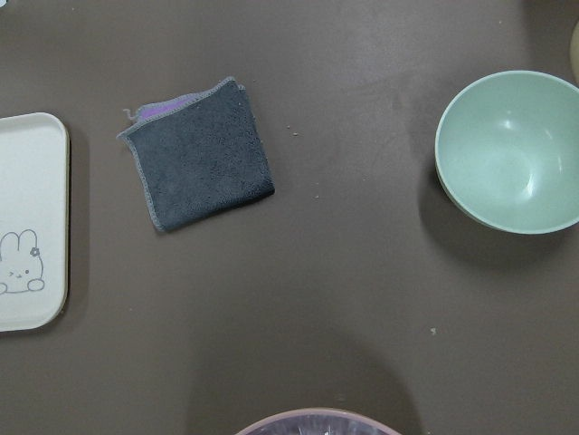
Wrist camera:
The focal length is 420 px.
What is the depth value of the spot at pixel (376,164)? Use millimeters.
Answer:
About 395 mm.
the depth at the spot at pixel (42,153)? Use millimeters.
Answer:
Somewhere near 440 mm.
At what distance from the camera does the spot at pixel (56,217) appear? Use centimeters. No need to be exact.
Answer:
That's 42 cm.
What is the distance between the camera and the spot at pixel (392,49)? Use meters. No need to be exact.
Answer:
It's 0.42 m away.
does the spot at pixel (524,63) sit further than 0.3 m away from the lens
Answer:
yes
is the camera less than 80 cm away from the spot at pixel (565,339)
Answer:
yes
